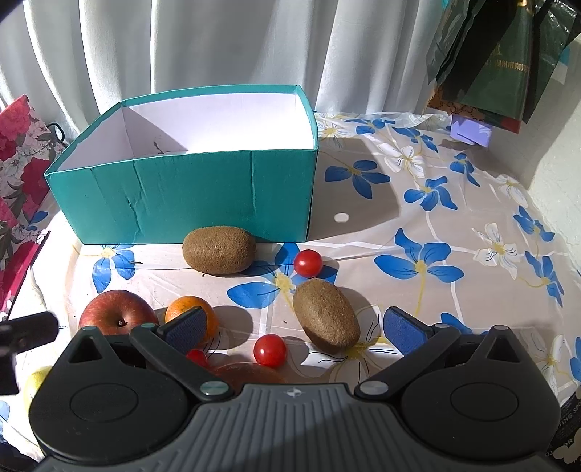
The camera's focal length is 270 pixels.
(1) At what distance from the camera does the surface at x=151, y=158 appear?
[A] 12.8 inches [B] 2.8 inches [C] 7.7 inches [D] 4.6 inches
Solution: [C]
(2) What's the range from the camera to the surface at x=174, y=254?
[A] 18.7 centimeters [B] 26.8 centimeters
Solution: [B]
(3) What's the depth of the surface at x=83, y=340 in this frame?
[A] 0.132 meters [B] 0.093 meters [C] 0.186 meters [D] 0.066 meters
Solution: [D]
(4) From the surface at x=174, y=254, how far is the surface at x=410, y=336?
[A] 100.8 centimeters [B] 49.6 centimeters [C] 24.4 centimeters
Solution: [C]
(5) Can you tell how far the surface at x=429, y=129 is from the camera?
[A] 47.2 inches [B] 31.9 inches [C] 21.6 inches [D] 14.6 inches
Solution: [C]
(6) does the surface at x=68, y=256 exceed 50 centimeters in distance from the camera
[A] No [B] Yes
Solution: [A]
